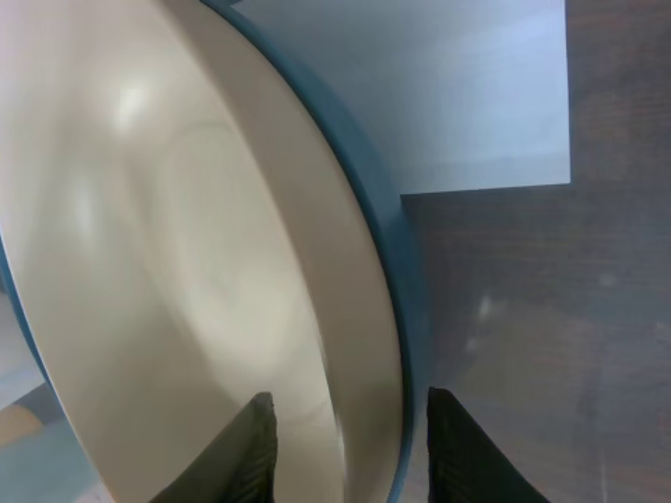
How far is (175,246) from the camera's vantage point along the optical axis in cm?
19.7

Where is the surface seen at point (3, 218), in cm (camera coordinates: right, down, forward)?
(-14.5, -1.4, 19.8)

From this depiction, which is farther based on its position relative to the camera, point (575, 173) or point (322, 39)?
point (322, 39)

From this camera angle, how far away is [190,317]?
20.4cm

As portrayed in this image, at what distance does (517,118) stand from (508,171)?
0.015 m

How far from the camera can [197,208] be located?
0.183m

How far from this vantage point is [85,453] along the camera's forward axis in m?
0.196

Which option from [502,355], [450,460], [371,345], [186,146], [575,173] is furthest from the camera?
[186,146]

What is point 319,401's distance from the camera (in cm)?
17.0

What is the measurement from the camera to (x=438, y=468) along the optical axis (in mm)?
79

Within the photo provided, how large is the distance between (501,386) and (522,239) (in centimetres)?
5.1

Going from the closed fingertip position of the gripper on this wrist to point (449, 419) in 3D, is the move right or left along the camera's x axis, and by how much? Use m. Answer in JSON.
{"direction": "right", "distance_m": 0.019}

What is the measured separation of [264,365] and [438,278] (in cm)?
8.2

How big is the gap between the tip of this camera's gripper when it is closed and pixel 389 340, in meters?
0.020

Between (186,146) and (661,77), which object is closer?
(661,77)

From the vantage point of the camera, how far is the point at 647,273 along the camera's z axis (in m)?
0.118

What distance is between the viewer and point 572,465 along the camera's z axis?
14.4cm

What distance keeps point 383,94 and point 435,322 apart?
77 mm

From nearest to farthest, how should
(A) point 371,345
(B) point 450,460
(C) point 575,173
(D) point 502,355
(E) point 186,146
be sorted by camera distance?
(B) point 450,460
(A) point 371,345
(C) point 575,173
(D) point 502,355
(E) point 186,146

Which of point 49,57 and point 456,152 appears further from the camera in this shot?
point 49,57

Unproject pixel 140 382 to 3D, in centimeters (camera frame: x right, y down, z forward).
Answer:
(-9.0, 6.0, 20.9)

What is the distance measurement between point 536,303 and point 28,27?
189mm

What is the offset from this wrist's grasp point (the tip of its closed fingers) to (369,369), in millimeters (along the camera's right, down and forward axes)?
(7, -9, 3)

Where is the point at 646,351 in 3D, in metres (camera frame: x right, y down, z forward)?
(0.086, 0.028, 0.123)

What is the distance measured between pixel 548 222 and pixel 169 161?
0.141 meters

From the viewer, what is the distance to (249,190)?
16.5cm

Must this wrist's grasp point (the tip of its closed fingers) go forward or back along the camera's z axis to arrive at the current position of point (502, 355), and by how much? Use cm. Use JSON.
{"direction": "forward", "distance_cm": 5.1}
